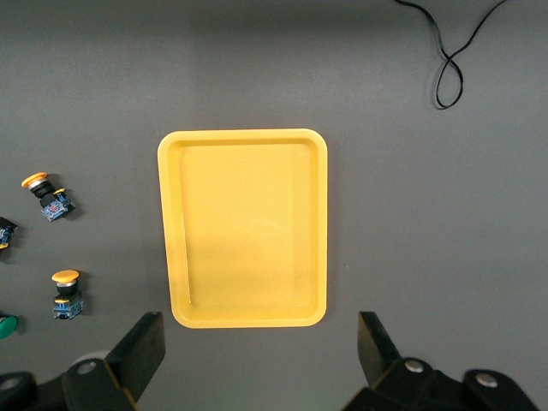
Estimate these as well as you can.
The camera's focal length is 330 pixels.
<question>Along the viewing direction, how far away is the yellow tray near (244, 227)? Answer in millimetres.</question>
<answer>Close to 568 millimetres.</answer>
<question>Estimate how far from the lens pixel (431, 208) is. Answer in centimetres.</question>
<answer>56.3 centimetres from the camera.</answer>
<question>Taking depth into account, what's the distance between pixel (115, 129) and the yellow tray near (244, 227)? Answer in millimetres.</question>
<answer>267 millimetres</answer>
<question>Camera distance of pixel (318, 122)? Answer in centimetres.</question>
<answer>It's 53.7 centimetres away.</answer>
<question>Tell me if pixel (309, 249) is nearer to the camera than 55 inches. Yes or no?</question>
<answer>Yes.</answer>
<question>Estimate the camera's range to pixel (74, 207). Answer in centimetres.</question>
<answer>It's roughly 56.5 centimetres from the lens.</answer>
